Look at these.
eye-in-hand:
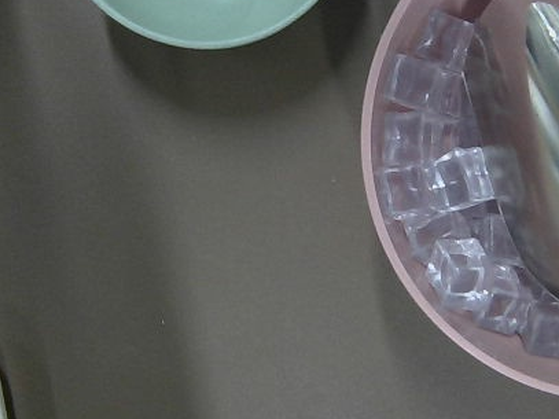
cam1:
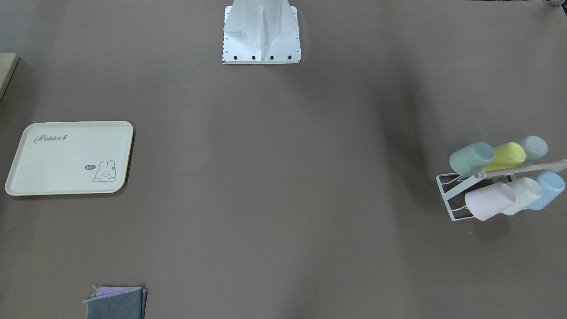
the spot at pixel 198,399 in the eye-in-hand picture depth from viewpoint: 33.7cm.
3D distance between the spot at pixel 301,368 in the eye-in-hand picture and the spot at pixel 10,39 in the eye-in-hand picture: 22.9cm.
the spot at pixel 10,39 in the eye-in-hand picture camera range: 33.2cm.
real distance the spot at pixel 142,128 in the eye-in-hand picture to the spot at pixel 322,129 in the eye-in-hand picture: 9.4cm.
